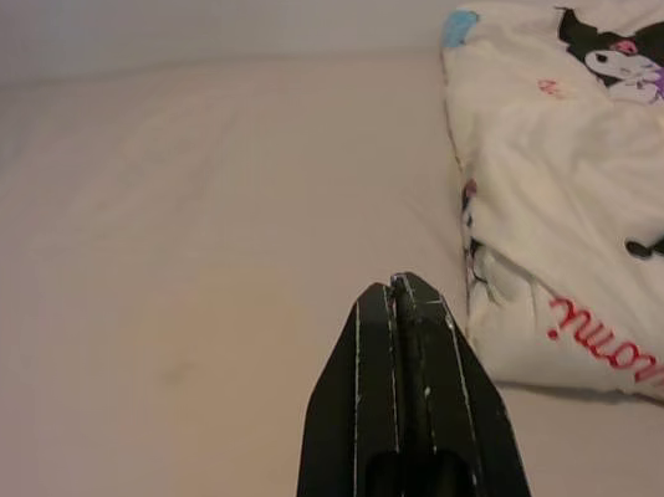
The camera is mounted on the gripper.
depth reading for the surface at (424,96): 76.7 centimeters
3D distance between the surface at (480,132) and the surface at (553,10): 47.8 centimeters
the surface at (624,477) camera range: 33.1 centimeters
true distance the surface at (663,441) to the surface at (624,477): 4.3 centimeters
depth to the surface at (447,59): 81.8 centimeters
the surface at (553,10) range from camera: 80.9 centimeters
